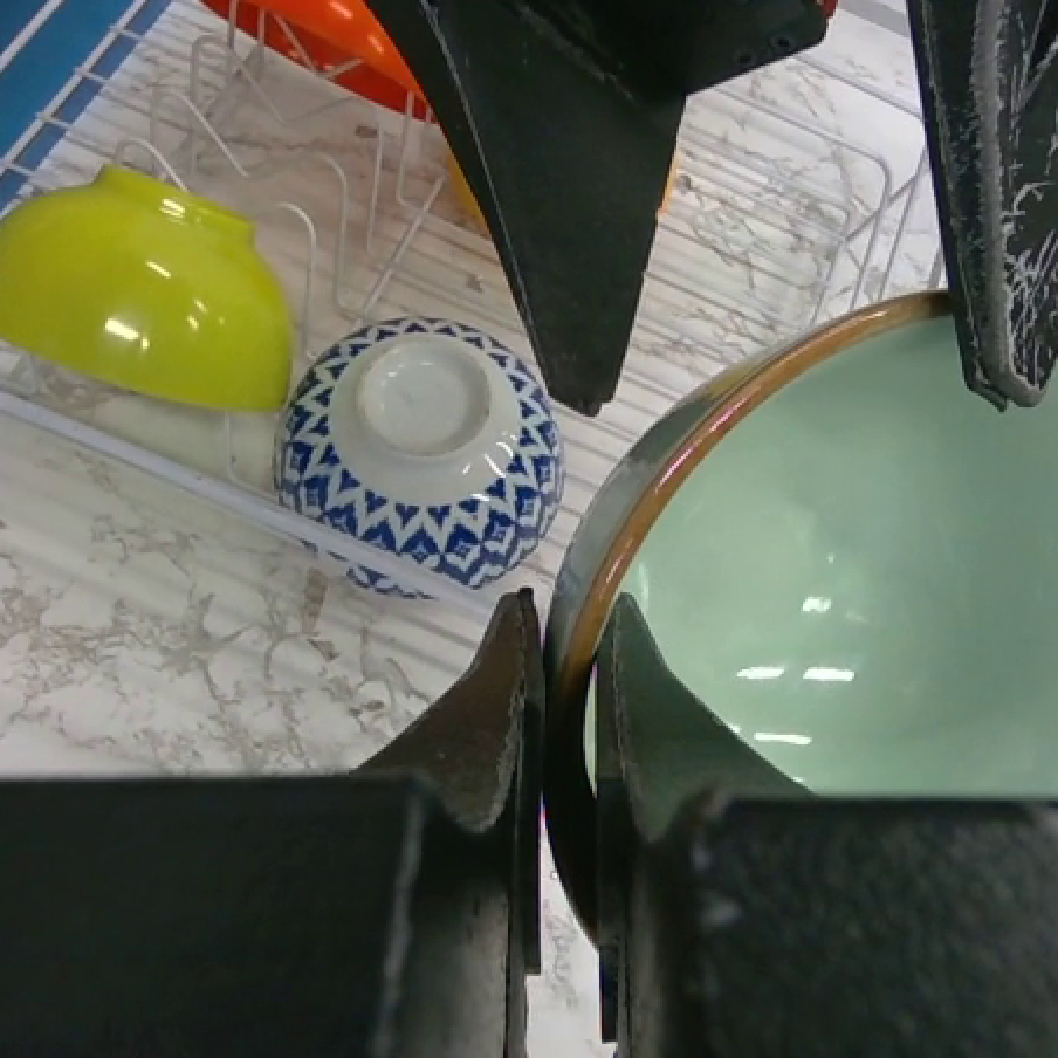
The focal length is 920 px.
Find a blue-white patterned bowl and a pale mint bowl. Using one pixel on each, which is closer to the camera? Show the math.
Blue-white patterned bowl: at (420, 443), depth ≈ 32.2 cm
Pale mint bowl: at (914, 584), depth ≈ 17.3 cm
Depths: 17.3 < 32.2
Answer: pale mint bowl
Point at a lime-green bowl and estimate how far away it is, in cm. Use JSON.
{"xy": [122, 279], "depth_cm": 28.8}
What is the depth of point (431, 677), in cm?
37.5
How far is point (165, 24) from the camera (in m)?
0.460
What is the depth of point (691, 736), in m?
0.088
